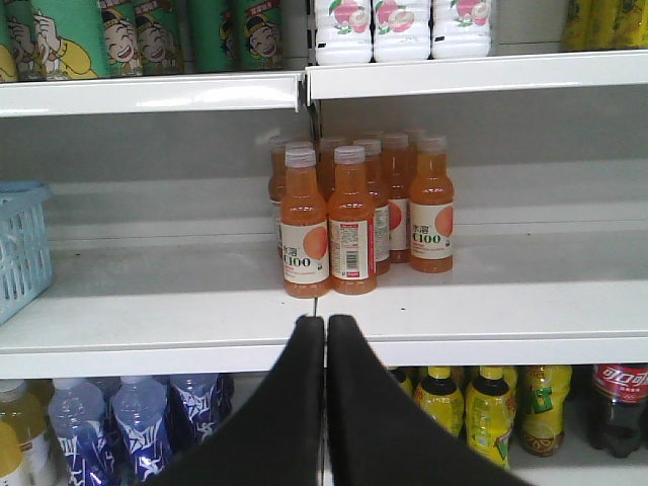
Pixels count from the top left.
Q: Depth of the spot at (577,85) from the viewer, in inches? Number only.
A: 18.3
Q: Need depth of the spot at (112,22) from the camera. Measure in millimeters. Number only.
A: 569
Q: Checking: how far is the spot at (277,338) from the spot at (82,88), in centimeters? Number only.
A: 33.1
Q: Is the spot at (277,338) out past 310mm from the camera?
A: yes
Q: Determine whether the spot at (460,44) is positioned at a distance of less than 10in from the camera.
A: no
